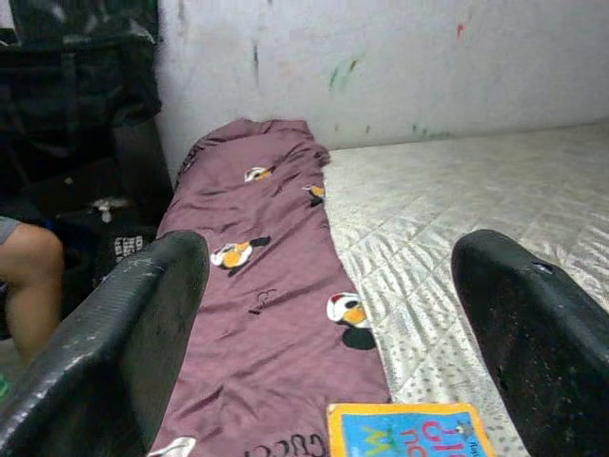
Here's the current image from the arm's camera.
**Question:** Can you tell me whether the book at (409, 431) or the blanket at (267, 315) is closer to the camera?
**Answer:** The nearer to the camera, of the book at (409, 431) and the blanket at (267, 315), is the book.

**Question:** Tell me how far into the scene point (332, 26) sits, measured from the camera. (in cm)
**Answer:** Point (332, 26) sits 127.4 cm from the camera.

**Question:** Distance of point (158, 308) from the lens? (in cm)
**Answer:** Point (158, 308) is at a depth of 6.9 cm.

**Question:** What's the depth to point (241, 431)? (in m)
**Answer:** In camera coordinates, point (241, 431) has a depth of 0.436 m.

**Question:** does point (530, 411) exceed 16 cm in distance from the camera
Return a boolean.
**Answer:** false

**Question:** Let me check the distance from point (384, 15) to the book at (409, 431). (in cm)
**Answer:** The 3D distance between point (384, 15) and the book at (409, 431) comes to 126.0 cm.

